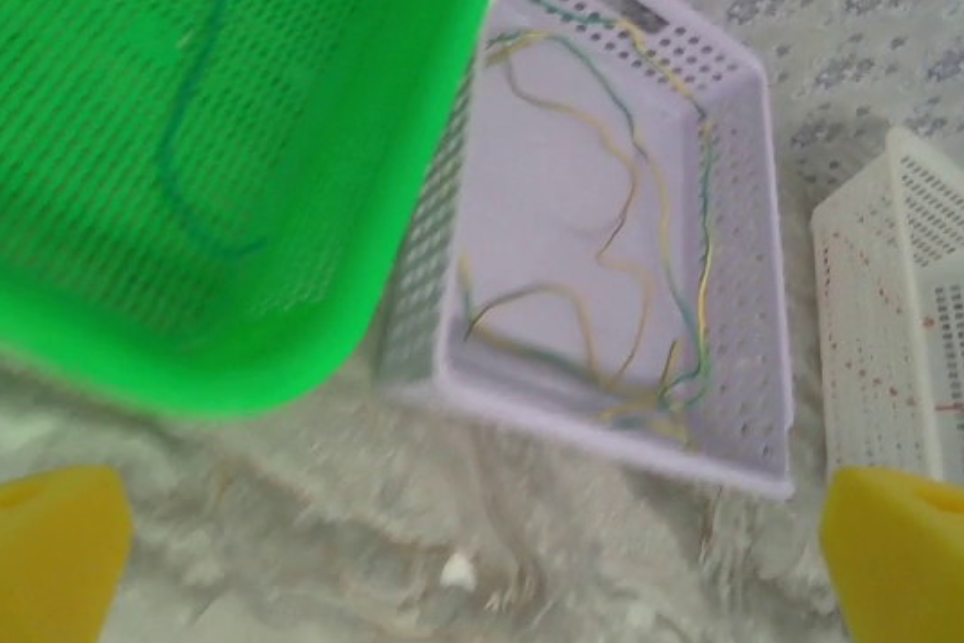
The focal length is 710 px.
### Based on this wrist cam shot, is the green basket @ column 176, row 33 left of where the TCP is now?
Yes

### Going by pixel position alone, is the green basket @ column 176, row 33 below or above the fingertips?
Above

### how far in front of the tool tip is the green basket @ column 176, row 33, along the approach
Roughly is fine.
32 centimetres

